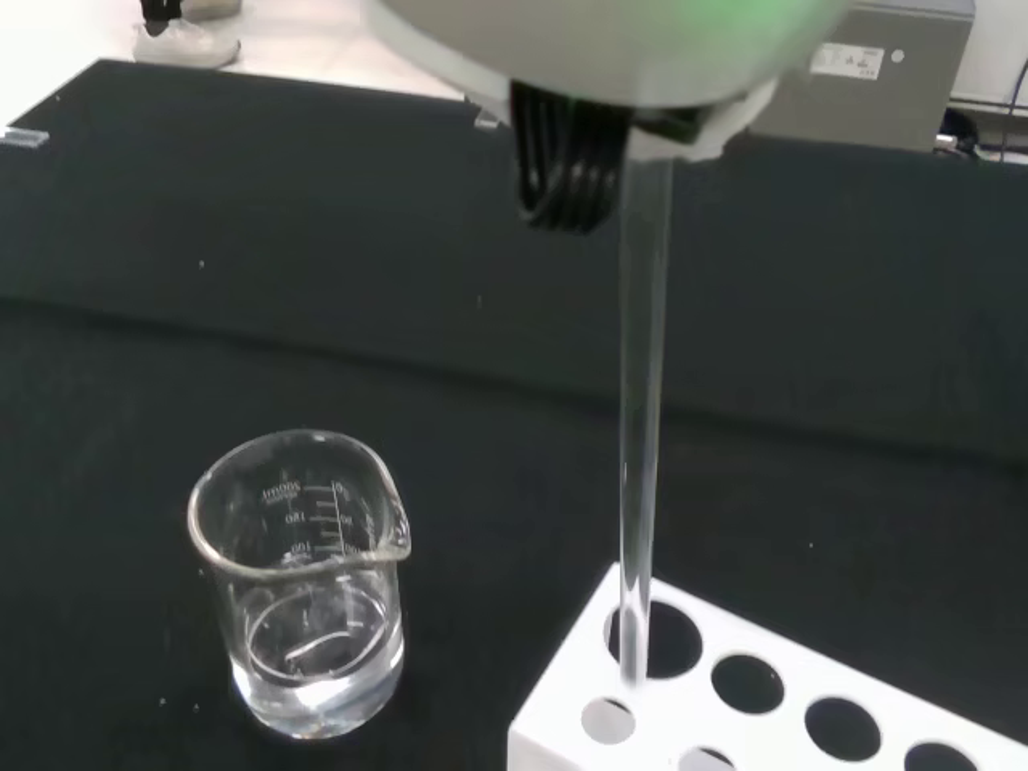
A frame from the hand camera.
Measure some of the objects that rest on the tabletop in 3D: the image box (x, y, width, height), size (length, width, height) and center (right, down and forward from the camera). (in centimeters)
- glass beaker: [188, 429, 222, 310]; [6.8, 6.5, 9.9]; [-7.5, 7.5, 36.1] cm

